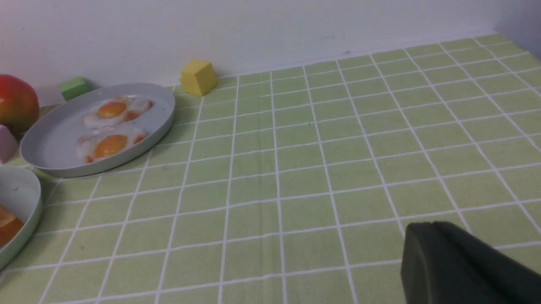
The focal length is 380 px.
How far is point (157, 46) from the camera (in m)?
0.542
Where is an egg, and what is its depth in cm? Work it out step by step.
Location: (121, 109)
Opposite edges: (83, 119), (151, 102)
Size in the image = √((151 - 83)² + (119 - 102)²) = 70 px
Real size ≈ 9.2 cm
Depth = focal length × real size / size in the image = 380 × 9.2 / 70 = 49.9 cm
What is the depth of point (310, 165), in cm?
38.2
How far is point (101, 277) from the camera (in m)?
0.314
